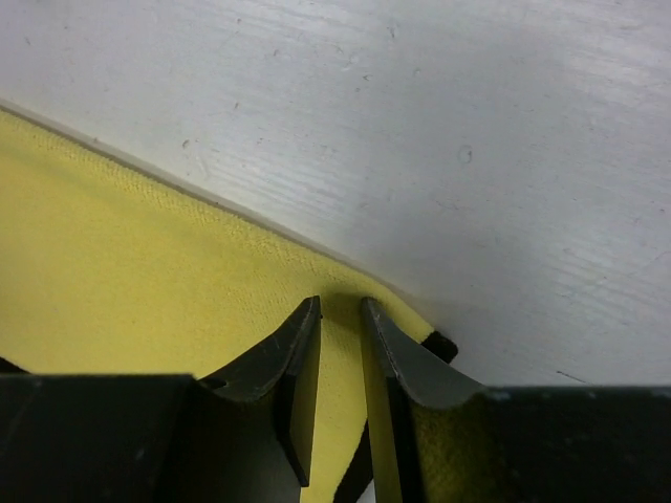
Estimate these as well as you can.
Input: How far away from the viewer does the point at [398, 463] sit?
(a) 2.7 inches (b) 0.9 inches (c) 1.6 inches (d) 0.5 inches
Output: (a) 2.7 inches
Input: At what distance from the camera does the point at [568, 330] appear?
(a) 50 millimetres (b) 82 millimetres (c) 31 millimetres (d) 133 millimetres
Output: (d) 133 millimetres
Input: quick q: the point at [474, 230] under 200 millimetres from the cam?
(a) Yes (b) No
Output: (a) Yes
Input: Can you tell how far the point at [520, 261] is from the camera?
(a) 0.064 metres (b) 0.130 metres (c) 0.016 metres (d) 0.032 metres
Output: (b) 0.130 metres
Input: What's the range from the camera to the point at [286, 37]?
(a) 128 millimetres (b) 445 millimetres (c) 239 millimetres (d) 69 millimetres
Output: (a) 128 millimetres
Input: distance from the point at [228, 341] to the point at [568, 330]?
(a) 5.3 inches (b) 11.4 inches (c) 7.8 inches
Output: (a) 5.3 inches
